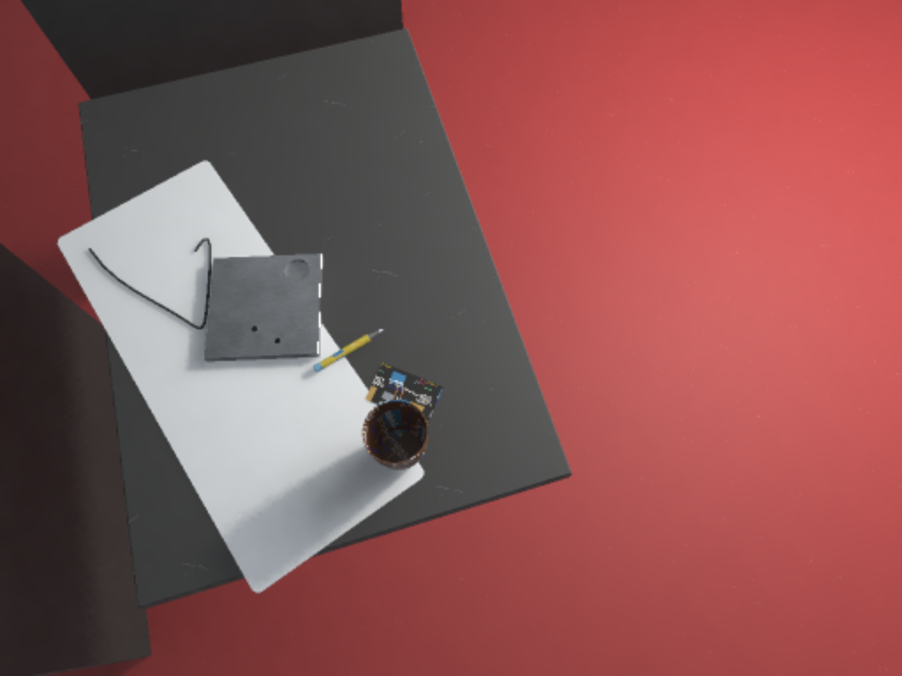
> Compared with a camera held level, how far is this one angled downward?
roughly 68°
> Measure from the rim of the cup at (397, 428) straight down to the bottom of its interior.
roughly 9.0 cm
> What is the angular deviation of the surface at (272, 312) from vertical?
roughly 90°
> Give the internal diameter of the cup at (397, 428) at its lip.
roughly 7.1 cm
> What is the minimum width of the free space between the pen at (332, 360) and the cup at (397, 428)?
roughly 11.4 cm
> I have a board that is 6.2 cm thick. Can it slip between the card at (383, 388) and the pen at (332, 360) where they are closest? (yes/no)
no
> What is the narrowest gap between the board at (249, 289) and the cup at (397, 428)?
roughly 13.4 cm
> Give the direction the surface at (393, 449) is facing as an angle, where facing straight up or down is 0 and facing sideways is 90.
roughly 0°
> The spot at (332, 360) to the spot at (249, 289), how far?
roughly 15.4 cm
